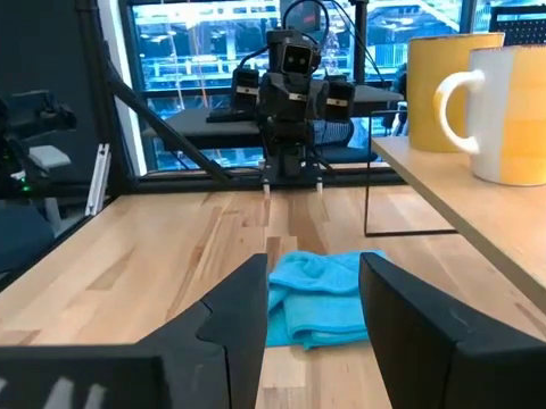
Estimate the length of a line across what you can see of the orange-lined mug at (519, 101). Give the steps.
Real size ≈ 10.4 cm
Endpoints: (519, 46), (519, 184)
Apparent size = 184 - 46 = 138 px
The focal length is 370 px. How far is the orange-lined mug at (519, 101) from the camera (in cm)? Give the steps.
Distance = focal length * real size / apparent size = 370 * 10.4 / 138 = 27.9 cm
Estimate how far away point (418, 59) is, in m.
0.381
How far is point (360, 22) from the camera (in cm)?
147.6
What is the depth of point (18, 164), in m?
0.788
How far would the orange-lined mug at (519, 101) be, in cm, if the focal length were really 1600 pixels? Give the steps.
Distance = focal length * real size / apparent size = 1600 * 10.4 / 138 = 120.6 cm
